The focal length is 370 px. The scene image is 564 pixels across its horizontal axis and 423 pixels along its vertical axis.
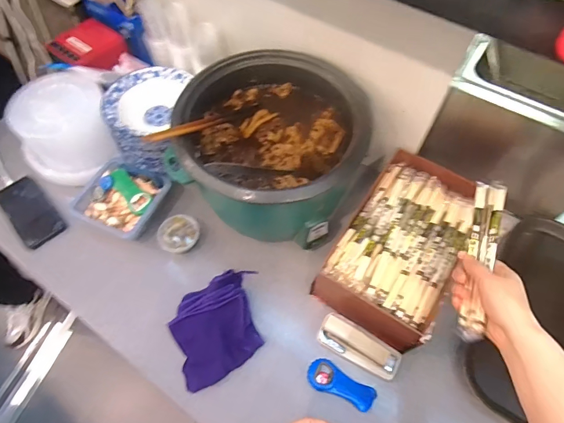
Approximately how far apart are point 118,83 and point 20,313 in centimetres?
103.9

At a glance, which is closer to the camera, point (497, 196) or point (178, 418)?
point (497, 196)

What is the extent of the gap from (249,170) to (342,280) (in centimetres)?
22.3

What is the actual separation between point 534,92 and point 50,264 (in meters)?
0.954

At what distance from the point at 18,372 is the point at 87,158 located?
3.145 feet

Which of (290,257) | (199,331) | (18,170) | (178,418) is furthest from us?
(178,418)

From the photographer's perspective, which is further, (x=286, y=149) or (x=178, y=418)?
(x=178, y=418)

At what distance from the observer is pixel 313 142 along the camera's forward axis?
0.590m

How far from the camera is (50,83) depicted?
27.03 inches

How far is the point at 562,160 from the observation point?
25.44 inches

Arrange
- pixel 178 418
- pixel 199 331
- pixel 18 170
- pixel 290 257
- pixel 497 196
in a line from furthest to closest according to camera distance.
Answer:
pixel 178 418 > pixel 18 170 > pixel 290 257 > pixel 199 331 > pixel 497 196

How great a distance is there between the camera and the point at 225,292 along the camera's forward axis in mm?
607

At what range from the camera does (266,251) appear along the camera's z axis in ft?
2.156

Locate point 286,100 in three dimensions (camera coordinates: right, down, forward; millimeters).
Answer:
(8, -193, 641)

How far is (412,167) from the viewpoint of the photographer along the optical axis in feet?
2.171

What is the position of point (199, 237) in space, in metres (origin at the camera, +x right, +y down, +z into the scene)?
(-0.151, 0.047, 0.674)

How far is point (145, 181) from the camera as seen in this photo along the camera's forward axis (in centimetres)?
67.7

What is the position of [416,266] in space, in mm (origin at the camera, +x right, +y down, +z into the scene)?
(214, 87, 585)

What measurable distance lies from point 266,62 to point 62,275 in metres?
0.534

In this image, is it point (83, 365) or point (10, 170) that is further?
point (83, 365)

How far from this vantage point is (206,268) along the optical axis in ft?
2.256

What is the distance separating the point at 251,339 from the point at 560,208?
588 mm

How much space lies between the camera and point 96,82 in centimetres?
68.7
